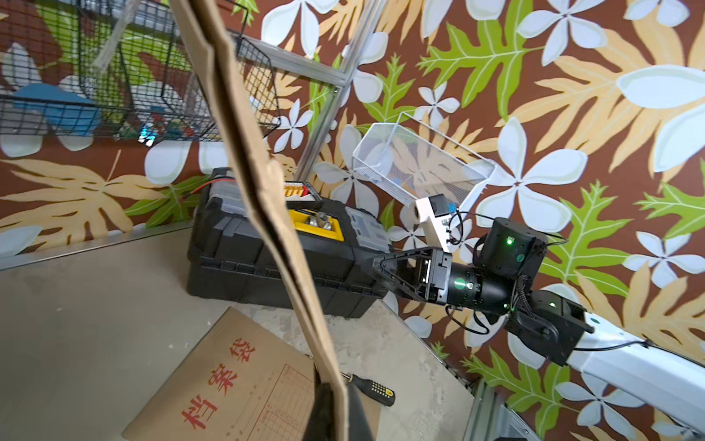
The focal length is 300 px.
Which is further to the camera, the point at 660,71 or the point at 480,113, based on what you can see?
the point at 480,113

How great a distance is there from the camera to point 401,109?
30.65 inches

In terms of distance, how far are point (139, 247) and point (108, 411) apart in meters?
0.296

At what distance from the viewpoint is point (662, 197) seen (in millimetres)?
546

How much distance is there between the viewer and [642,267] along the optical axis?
57.5cm

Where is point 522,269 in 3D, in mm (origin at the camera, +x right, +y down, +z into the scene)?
(220, 61, 399)

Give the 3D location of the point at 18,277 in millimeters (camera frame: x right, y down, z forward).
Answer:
(-509, 81, 435)

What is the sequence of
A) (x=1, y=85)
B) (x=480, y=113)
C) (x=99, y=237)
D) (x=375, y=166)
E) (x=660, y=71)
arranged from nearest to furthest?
(x=1, y=85), (x=660, y=71), (x=99, y=237), (x=480, y=113), (x=375, y=166)

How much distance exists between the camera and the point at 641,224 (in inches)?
22.29

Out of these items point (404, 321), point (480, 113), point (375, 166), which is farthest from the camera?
point (404, 321)

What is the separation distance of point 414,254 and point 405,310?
529mm

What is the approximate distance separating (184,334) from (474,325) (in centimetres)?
65.3

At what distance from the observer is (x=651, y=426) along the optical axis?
606 mm

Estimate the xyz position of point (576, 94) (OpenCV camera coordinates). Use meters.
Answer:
(0.413, -0.218, 0.584)

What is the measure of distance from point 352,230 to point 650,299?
22.35 inches

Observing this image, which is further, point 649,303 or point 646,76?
point 649,303

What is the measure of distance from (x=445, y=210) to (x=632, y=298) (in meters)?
0.453

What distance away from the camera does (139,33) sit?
0.430m

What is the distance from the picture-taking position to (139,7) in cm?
38.7

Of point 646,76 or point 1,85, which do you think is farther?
point 646,76

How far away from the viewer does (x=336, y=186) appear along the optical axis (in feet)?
3.049

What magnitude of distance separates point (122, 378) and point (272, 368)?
22.0 cm

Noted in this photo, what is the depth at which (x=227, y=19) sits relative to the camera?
513mm
